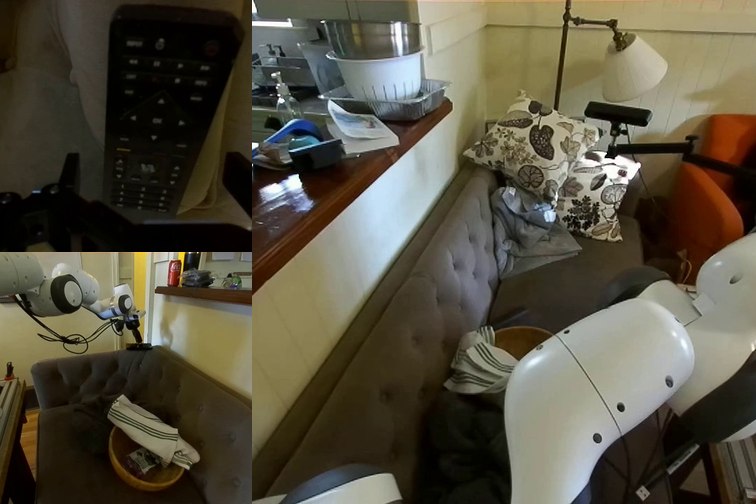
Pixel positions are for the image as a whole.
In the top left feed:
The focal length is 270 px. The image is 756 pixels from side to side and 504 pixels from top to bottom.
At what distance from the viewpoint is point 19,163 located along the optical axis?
0.766ft

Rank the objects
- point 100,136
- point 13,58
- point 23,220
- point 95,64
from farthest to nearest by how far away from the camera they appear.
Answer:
point 13,58
point 100,136
point 95,64
point 23,220

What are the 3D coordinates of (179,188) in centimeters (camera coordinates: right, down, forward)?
(3.6, 4.3, 18.6)

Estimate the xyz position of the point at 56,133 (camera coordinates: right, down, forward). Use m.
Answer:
(-0.062, 0.007, 0.234)

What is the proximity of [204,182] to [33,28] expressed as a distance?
238 millimetres

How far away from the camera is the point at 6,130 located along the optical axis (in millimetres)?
251

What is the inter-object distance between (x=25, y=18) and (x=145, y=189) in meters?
0.255

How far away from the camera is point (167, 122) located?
0.491 ft

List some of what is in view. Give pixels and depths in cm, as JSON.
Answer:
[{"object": "black remote control", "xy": [160, 111], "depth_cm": 14.5}]

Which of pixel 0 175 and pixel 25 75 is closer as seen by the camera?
pixel 0 175

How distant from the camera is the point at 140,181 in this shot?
0.186 metres

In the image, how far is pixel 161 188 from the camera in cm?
18.8

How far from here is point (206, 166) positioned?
9.08 inches

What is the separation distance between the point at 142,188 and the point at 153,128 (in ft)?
0.186

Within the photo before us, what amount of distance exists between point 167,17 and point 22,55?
0.231m

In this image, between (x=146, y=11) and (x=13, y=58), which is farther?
(x=13, y=58)

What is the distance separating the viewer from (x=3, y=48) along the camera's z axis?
0.340 meters

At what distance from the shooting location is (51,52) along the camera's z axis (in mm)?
268
